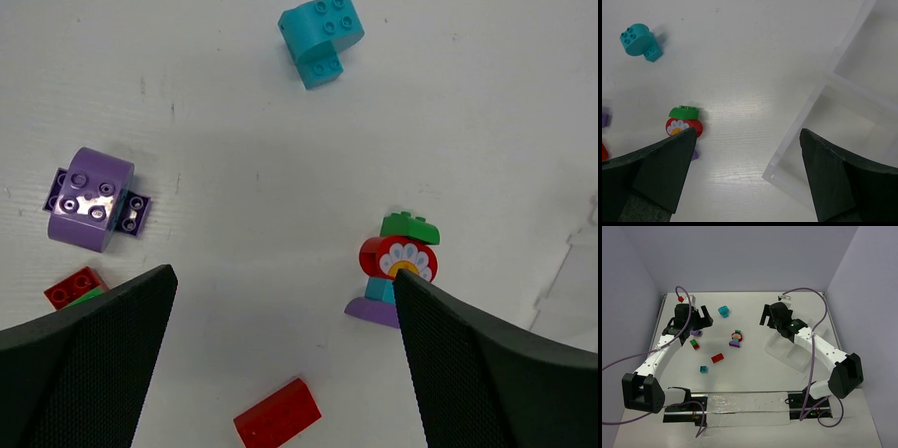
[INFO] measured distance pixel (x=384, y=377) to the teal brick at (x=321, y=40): 11.6 inches
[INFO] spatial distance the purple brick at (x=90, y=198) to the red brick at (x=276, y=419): 8.4 inches
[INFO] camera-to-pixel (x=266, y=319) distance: 12.7 inches
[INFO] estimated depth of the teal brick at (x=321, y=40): 11.5 inches
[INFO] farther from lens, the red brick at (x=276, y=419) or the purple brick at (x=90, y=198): the red brick
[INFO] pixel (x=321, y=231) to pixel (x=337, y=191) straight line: 1.6 inches
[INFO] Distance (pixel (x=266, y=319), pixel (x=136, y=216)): 5.2 inches
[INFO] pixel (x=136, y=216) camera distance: 11.0 inches
